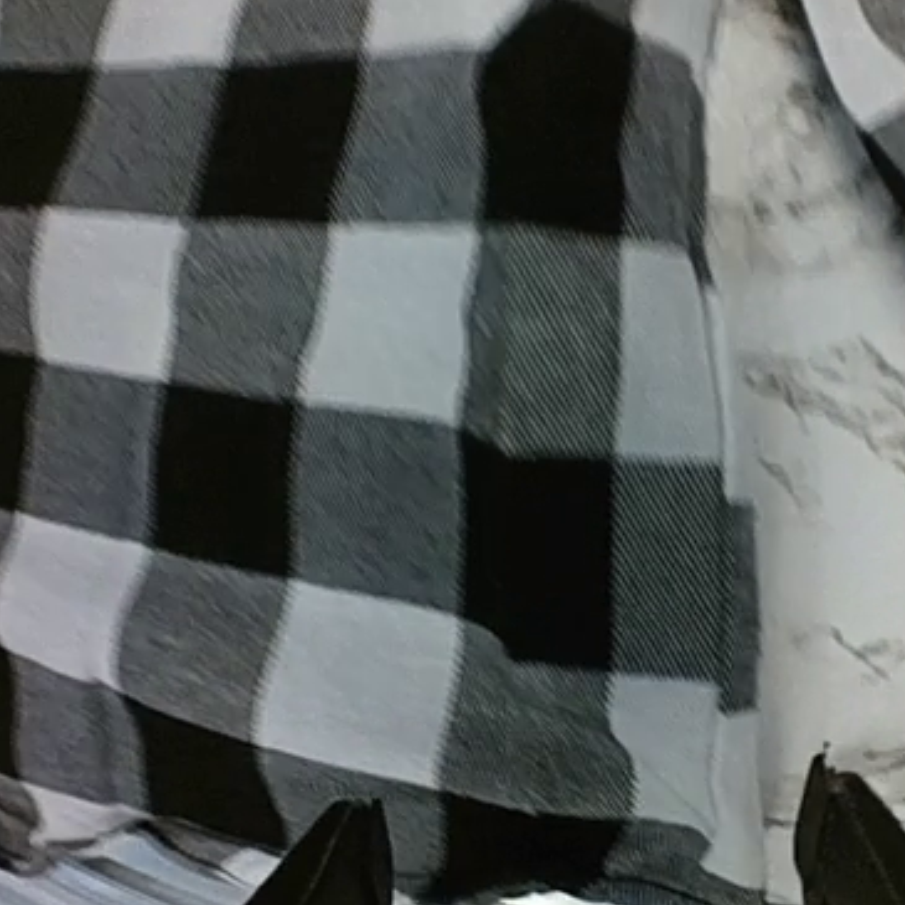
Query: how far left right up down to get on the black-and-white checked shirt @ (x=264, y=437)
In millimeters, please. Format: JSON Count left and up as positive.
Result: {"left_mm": 67, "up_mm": 3}
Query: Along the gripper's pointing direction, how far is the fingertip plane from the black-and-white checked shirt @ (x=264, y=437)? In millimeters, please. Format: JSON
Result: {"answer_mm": 99}
